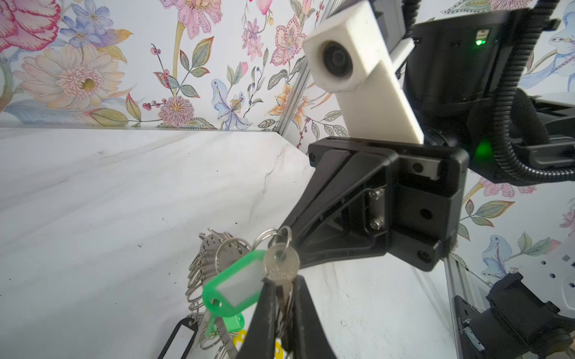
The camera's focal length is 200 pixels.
**Less than 6.4 cm from the camera: is that where the point at (377,207) is? (yes/no)**
no

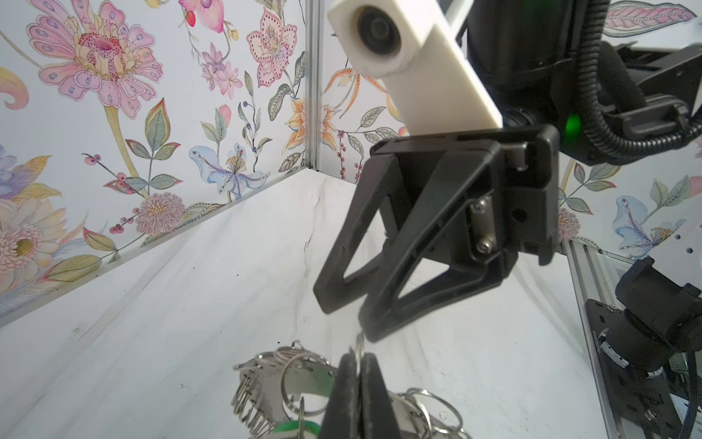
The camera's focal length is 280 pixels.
**Less than 39 cm from the camera: is that where the point at (639,247) is? (yes/no)**
no

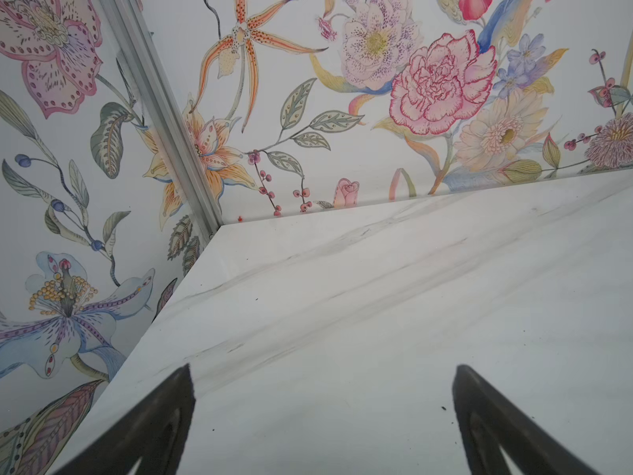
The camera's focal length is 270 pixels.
**Less than 20 cm from the camera: is that where the point at (43,239) is? (yes/no)**
no

